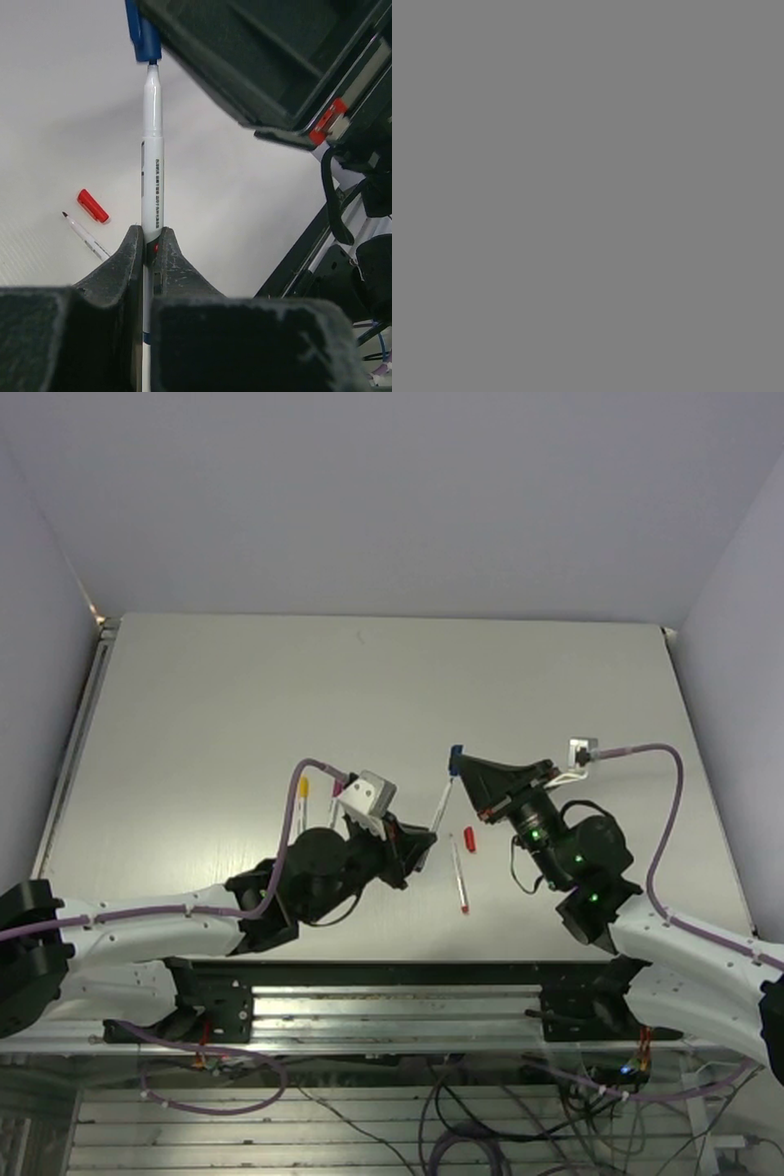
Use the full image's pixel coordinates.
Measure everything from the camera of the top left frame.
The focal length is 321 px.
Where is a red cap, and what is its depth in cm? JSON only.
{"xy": [93, 206], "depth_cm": 34.2}
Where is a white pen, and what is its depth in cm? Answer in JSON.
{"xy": [151, 156], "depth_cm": 13.4}
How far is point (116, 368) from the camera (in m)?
0.062
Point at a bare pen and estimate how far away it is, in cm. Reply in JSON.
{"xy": [86, 235], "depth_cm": 32.9}
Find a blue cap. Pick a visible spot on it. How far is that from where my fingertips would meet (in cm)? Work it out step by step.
Where the fingertips would meet: pixel (170, 238), depth ≈ 14.9 cm
Blue cap: pixel (143, 37), depth ≈ 12.5 cm
Forward = object depth - fingertip depth = 12.5 - 14.9 = -2.4 cm
Right of the fingertips ≈ -1.1 cm
Down from the fingertips ≈ -8.2 cm
Distance = sqrt(forward^2 + right^2 + down^2) = sqrt((-2.4)^2 + (-1.1)^2 + (-8.2)^2) = 8.6 cm
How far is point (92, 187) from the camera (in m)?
0.364
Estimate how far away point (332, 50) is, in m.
0.128
